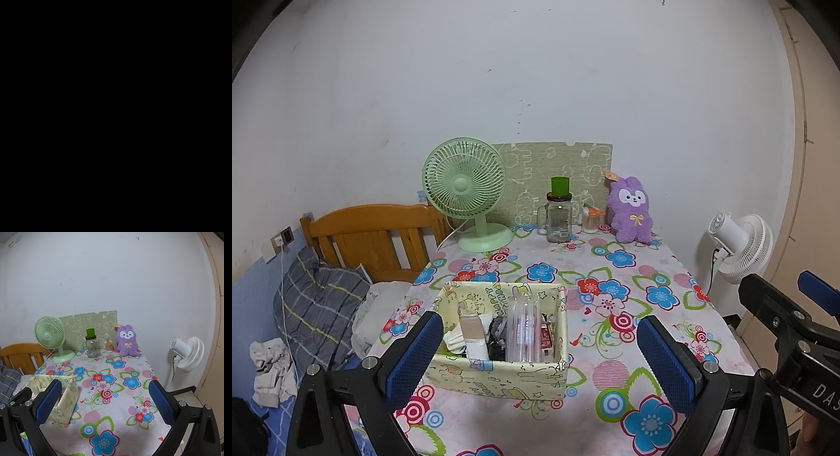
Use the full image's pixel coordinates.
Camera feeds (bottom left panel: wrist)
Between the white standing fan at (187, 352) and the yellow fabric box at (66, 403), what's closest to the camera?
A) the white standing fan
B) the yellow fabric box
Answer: B
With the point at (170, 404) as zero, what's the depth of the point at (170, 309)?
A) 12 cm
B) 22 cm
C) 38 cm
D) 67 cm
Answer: D
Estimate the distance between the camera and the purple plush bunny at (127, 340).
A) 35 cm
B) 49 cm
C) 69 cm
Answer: C
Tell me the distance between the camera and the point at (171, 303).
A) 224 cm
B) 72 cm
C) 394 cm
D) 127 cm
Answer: B
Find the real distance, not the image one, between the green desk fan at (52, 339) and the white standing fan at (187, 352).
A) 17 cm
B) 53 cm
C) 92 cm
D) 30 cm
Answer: C
